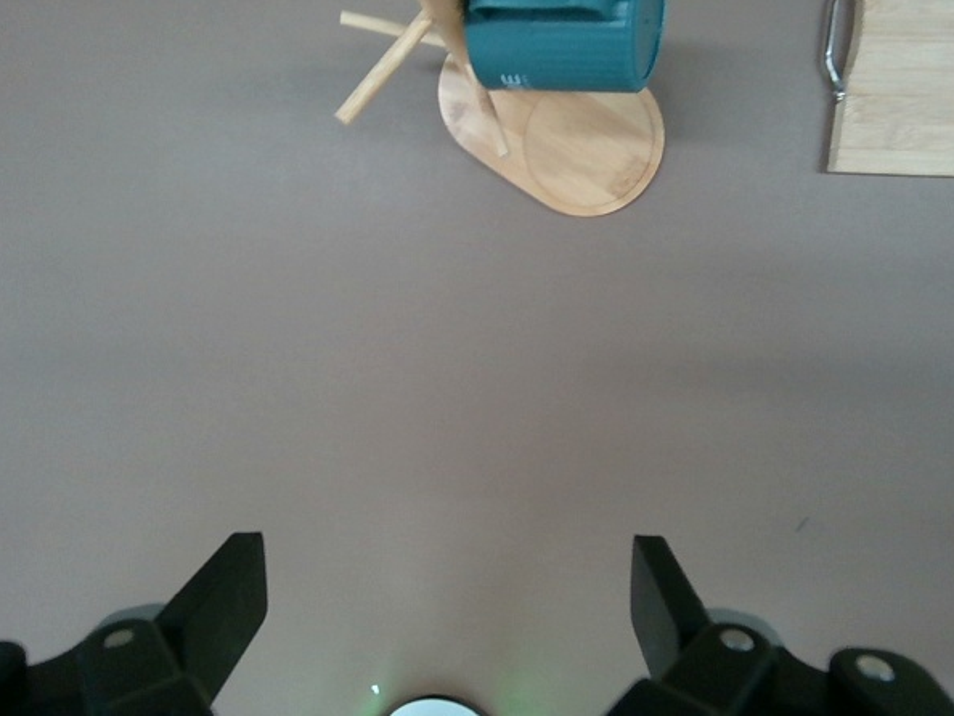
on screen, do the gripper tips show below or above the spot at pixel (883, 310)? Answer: Below.
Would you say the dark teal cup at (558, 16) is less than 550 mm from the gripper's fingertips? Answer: Yes.
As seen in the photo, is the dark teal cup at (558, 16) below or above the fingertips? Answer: Above.
